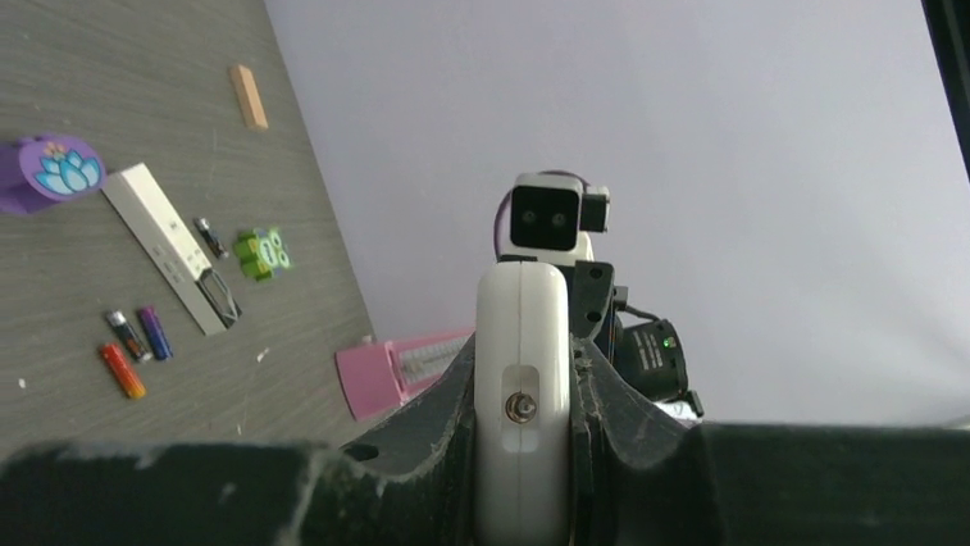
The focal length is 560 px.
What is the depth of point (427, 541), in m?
0.06
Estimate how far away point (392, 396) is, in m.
0.71
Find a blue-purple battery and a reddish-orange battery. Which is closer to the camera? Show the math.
Blue-purple battery: at (155, 332), depth ≈ 43.1 cm
Reddish-orange battery: at (122, 369), depth ≈ 39.1 cm
Compare the depths: 39.1 < 43.1
Closer to the camera: reddish-orange battery
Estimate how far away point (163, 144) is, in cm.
51.4
